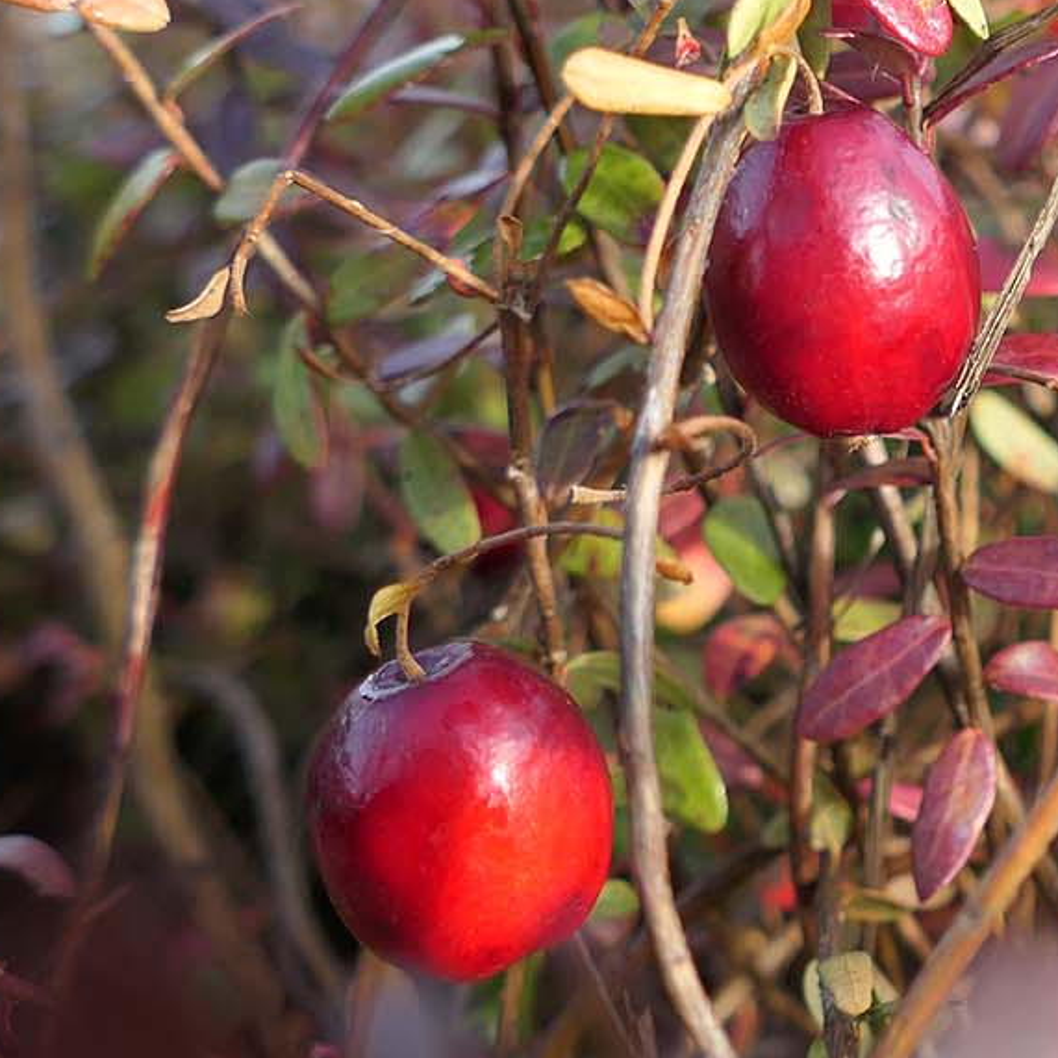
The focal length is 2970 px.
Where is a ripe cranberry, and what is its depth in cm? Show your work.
Pixel: (460, 810)
Edges: (443, 649), (478, 975)
Apparent size = sqrt((478 - 443)^2 + (975 - 649)^2) = 328 px
Physical size ≈ 1.7 cm
Depth = focal length * physical size / apparent size = 2970 * 1.7 / 328 = 15.4 cm
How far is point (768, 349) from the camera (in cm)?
14.7
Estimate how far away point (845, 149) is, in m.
0.147
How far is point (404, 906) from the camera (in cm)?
15.6
